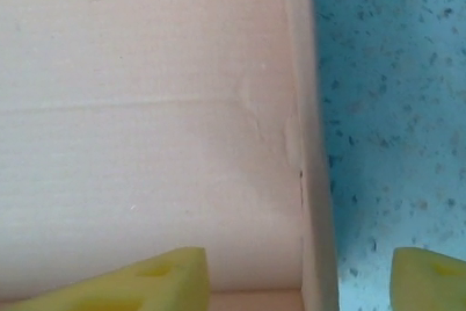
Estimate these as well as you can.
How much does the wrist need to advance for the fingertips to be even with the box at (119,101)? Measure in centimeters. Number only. 5.7
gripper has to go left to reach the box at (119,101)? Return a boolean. true
